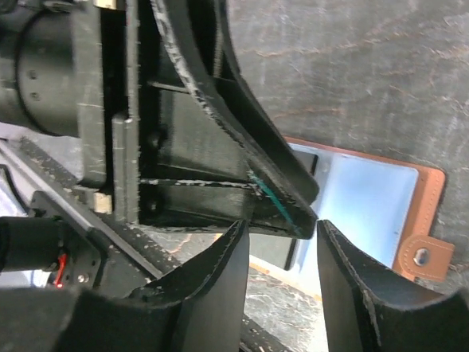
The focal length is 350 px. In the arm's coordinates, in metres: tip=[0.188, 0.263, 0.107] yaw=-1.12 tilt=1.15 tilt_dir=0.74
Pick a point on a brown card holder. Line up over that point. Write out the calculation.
Brown card holder: at (429, 267)
Going straight down, the gripper lands at: (295, 228)
Error right in the image: about 0.044 m
Error up in the image: about -0.020 m
Image right, in the arm's axes = (cos(yaw), sin(yaw)) = (cos(-1.12), sin(-1.12)) = (0.436, -0.900)
Image up, in the arm's axes = (-sin(yaw), cos(yaw)) = (0.900, 0.436)
Move = error right * image right + error up * image up = 0.044 * (0.436, -0.900) + (-0.020) * (0.900, 0.436) = (0.001, -0.048) m
Goal = tip + move = (0.188, 0.263) + (0.001, -0.048) = (0.189, 0.215) m
Length of the move = sqrt(0.001^2 + (-0.048)^2) = 0.048 m
Lined up before the move (within 0.02 m)? 0.048 >= 0.02, so no
